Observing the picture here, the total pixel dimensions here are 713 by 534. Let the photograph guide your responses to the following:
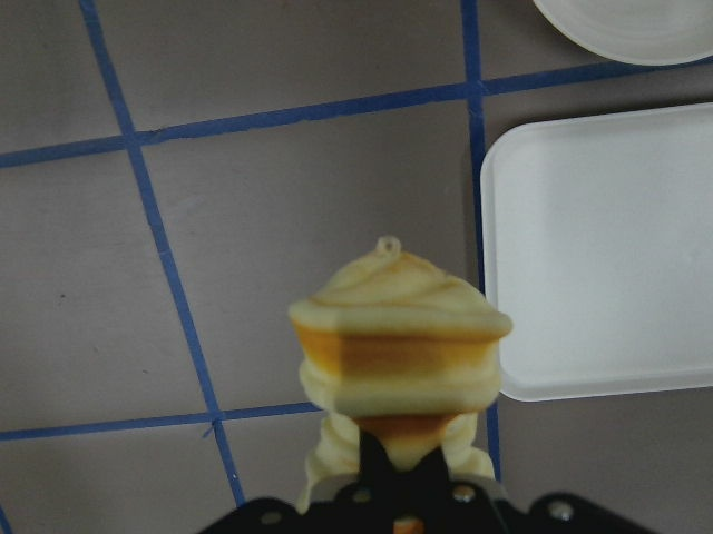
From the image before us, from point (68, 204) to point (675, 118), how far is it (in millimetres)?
429

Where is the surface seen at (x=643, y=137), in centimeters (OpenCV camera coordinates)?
(19.2, -8.8, 34.9)

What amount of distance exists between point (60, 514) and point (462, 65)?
55.0 centimetres

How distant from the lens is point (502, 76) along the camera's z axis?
1.109ft

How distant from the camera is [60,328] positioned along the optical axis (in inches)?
16.68

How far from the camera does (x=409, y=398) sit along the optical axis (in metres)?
0.136

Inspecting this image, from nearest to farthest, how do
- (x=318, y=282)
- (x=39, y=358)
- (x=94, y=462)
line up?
(x=318, y=282) → (x=39, y=358) → (x=94, y=462)

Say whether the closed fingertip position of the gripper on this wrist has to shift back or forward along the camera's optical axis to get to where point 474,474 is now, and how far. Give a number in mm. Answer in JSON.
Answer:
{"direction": "back", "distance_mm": 24}

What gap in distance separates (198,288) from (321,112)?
6.55 inches

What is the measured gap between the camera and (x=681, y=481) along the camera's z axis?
0.466 meters

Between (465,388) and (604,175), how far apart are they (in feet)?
0.919

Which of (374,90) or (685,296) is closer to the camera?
(374,90)

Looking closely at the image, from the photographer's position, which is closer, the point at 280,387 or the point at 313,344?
the point at 313,344

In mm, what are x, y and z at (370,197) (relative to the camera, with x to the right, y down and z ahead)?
(8, -50, 372)

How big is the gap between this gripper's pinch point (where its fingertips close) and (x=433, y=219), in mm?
240

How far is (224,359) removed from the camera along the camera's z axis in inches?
16.96

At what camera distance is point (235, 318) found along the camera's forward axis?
415mm

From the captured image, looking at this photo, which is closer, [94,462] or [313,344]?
[313,344]

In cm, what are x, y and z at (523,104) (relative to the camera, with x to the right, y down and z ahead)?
(10.9, -10.9, 34.4)

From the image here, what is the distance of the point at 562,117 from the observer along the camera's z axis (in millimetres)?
347

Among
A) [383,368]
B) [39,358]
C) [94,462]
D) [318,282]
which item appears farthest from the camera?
[94,462]

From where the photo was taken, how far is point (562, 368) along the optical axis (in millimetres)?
422

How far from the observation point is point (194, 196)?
37.6cm

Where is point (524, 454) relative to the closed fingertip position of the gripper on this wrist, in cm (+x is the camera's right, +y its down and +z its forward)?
(13.5, 10.9, 30.0)

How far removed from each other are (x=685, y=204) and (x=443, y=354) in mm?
317

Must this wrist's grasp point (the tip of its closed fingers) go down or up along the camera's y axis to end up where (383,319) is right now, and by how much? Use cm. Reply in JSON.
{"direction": "up", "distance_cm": 4.4}

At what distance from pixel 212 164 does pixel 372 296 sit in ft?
0.864
